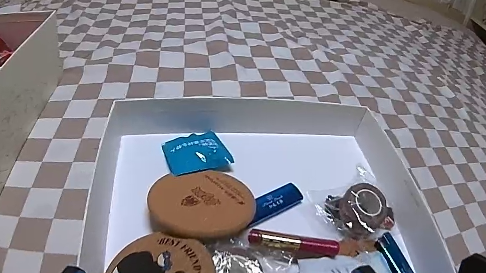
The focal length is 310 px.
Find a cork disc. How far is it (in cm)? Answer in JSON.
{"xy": [206, 203], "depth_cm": 26.7}
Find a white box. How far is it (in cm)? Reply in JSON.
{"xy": [311, 147], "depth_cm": 36.7}
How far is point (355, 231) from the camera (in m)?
0.260
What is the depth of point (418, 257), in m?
0.262
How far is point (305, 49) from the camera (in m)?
0.531
